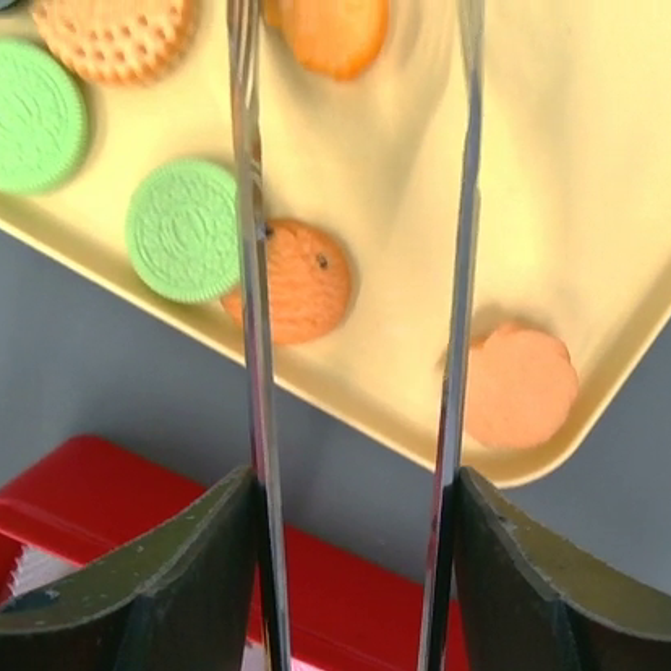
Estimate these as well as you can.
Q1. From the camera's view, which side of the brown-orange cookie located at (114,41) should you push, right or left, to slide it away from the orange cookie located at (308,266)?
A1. right

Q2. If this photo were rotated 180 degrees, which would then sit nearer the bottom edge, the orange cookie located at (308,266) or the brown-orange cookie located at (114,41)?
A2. the brown-orange cookie

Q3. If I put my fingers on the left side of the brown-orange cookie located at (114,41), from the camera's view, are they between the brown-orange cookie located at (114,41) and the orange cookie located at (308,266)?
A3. no

